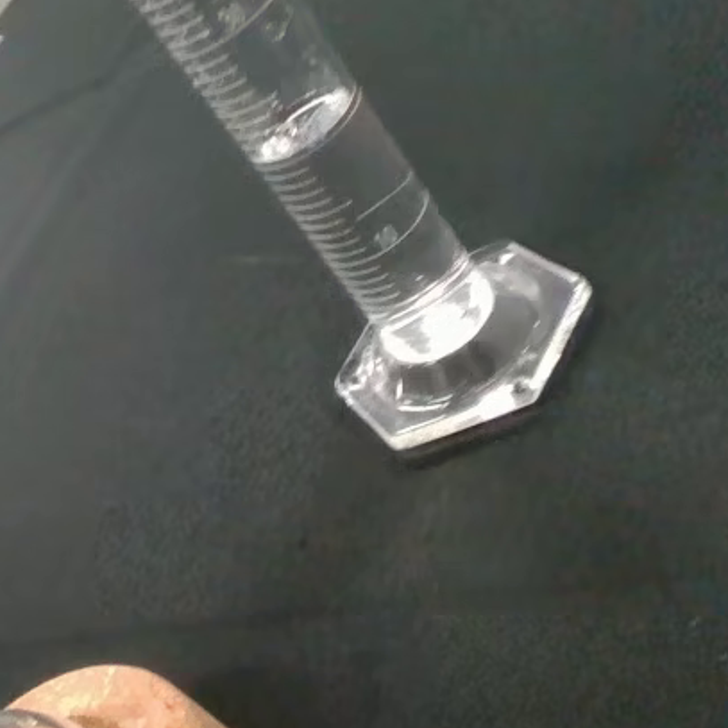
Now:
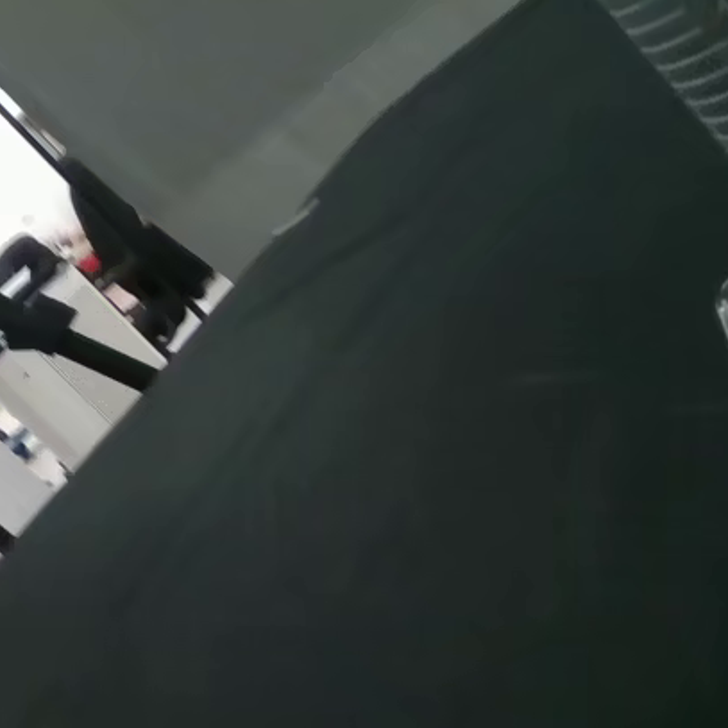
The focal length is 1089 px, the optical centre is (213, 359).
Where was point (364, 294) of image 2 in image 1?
[78, 157]
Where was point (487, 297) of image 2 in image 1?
[198, 182]
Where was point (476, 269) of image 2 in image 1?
[185, 152]
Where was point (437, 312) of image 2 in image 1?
[155, 188]
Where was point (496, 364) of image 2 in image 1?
[213, 244]
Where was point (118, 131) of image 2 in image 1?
out of view
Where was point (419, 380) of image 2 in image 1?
[148, 251]
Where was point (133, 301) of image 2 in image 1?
out of view
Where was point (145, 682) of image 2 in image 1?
out of view
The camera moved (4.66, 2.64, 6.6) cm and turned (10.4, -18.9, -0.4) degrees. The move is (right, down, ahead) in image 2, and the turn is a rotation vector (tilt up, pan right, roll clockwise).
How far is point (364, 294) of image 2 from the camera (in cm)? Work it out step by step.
Same point in image 1: (78, 157)
Lens distortion: small
With the camera's turn undone = (78, 157) rotated by (-10.4, 18.9, 0.4) degrees = (442, 358)
Disparity in x = 442 − 364 = 78 px
Pixels from centre = 442 − 213 = 229 px
Depth = (focal length × move right − pixels from centre × move ahead) ÷ disparity = (1089 × 4.66 − 229 × 6.6) ÷ 78 = (5074.74 − 1511.4) ÷ 78 = 3563.34 ÷ 78 = 45.7 cm
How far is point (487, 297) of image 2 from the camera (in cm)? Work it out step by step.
Same point in image 1: (198, 182)
Lens distortion: small
With the camera's turn undone = (198, 182) rotated by (-10.4, 18.9, 0.4) degrees = (569, 380)
Disparity in y = 380 − 297 = 83 px
Pixels from centre = 380 − 359 = 21 px
Depth = (focal length × move down − pixels from centre × move ahead) ÷ disparity = (1089 × 2.64 − 21 × 6.6) ÷ 83 = (2874.96 − 138.6) ÷ 83 = 2736.36 ÷ 83 = 33.0 cm
